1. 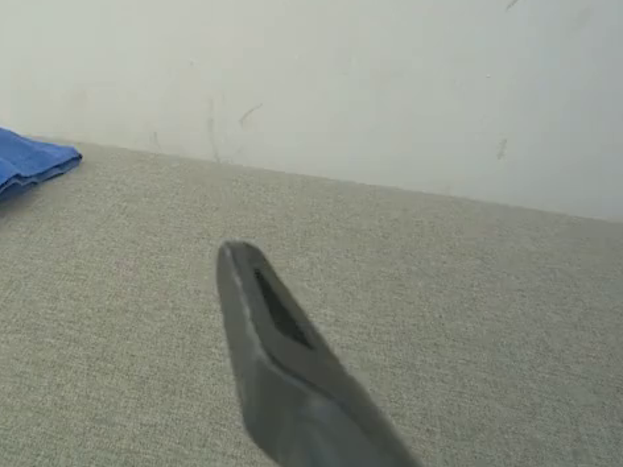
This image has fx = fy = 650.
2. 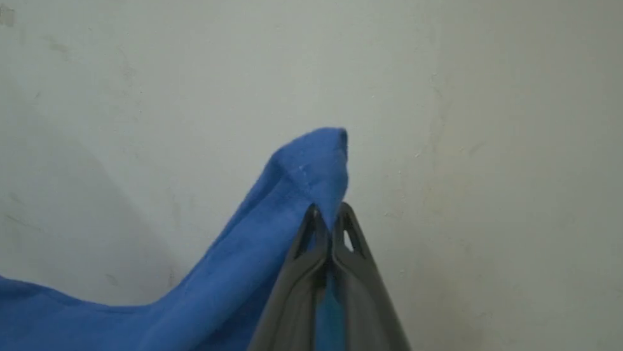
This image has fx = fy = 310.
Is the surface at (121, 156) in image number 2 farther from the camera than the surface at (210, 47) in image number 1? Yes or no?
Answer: No
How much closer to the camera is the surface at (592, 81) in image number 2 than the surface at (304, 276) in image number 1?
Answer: 19cm
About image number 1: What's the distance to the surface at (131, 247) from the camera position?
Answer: About 37cm
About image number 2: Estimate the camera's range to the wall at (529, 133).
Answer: About 20cm
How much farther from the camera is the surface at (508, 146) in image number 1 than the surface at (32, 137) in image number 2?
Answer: 39cm
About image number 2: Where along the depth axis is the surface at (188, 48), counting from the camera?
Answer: About 22cm
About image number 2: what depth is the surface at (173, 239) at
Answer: About 27cm
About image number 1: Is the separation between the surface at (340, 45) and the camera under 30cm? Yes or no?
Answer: No
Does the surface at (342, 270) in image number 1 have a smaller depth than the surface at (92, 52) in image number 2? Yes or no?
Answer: No
